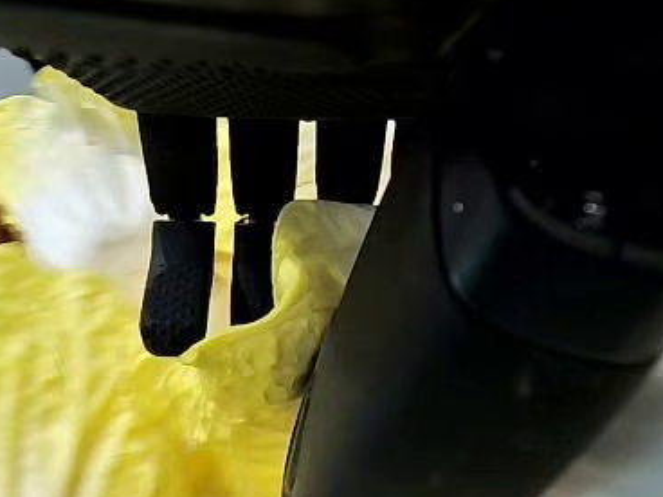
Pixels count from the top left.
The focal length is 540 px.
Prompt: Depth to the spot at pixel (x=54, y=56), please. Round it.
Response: about 7 cm

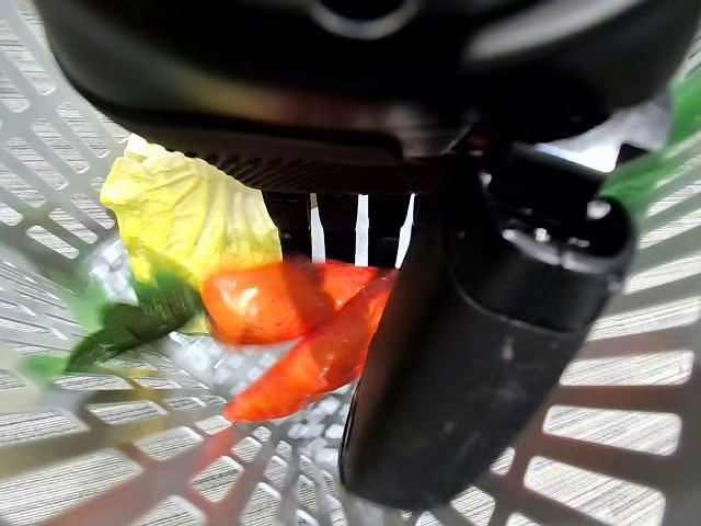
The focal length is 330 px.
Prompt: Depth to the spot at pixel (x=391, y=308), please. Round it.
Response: about 8 cm

